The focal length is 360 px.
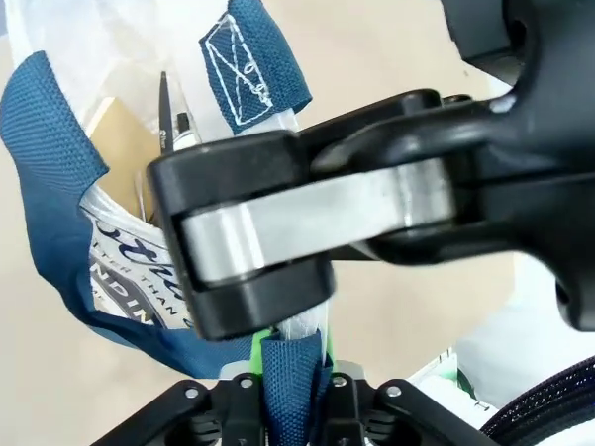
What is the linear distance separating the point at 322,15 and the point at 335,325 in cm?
42.9

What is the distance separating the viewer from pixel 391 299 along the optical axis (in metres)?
0.522

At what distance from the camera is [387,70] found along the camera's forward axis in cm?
50.5

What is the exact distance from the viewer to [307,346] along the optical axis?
4.06 inches

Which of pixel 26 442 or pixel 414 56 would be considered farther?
pixel 414 56

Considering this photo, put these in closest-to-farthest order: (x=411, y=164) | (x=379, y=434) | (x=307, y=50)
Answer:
(x=411, y=164), (x=379, y=434), (x=307, y=50)

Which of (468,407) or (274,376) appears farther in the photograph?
(468,407)

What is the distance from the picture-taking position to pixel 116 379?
1.075ft

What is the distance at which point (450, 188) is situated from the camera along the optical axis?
58 millimetres

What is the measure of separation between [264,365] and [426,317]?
53.4 cm

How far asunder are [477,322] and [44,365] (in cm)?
74.7

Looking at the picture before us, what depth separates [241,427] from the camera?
0.077 metres

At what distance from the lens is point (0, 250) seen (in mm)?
272

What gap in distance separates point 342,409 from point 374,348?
1.508ft

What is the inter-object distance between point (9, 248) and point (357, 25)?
53.2cm

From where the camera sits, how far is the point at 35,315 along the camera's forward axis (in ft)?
0.952

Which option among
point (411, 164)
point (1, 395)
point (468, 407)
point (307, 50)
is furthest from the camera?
point (468, 407)

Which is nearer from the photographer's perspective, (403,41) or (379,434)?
(379,434)

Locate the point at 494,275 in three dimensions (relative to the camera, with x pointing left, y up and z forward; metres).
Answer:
(-0.424, -0.109, 0.688)

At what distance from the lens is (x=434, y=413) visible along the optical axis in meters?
0.083

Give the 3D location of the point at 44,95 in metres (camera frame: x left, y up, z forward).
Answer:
(0.064, 0.033, 0.072)

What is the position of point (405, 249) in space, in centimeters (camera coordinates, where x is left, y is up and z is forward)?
(-1.9, -0.5, 6.2)

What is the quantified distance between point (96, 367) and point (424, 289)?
490 millimetres
